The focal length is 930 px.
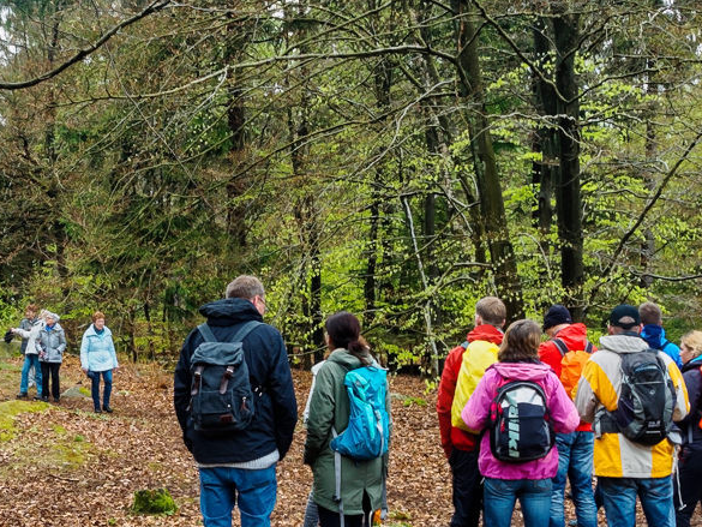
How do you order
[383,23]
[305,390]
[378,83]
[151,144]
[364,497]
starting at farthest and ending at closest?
[305,390], [378,83], [383,23], [151,144], [364,497]

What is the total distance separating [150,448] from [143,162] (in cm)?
544

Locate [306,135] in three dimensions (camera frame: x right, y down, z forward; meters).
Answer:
(-0.65, -1.70, 12.75)

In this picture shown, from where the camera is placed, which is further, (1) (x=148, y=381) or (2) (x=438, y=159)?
(1) (x=148, y=381)

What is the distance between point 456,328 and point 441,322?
3.00 ft

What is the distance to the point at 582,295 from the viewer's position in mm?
11250

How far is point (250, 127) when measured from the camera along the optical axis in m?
13.0

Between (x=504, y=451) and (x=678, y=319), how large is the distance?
15045 millimetres

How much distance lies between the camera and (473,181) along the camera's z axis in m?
14.6

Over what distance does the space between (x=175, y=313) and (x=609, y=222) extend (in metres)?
10.3

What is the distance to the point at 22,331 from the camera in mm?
17761

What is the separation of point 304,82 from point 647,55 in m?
3.75

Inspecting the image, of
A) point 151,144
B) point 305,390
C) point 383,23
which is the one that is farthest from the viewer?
point 305,390

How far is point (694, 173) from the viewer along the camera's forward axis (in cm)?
1152

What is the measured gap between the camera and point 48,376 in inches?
670

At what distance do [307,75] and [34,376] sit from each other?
9.28 m

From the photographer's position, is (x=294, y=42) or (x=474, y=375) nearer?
(x=474, y=375)

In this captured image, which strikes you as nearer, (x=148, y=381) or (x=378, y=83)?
(x=378, y=83)

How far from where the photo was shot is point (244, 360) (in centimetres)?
556

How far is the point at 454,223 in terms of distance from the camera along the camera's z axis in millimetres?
13098

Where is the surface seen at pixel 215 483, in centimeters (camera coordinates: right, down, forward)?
(-83, 135, 561)

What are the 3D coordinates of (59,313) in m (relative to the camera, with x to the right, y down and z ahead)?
(-7.65, 1.31, 23.57)

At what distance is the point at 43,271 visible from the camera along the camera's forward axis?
988 inches
